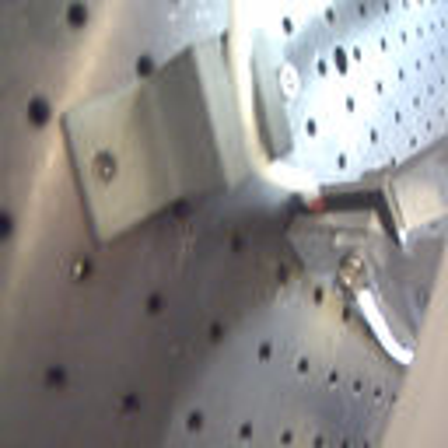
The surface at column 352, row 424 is 0 millimeters above the table.
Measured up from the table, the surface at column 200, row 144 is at 21 millimeters.
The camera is 99 millimeters above the table.
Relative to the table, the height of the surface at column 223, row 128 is 28 millimeters.
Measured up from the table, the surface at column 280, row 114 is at 27 millimeters.
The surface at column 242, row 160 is 28 millimeters above the table.
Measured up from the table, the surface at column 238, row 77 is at 23 millimeters.
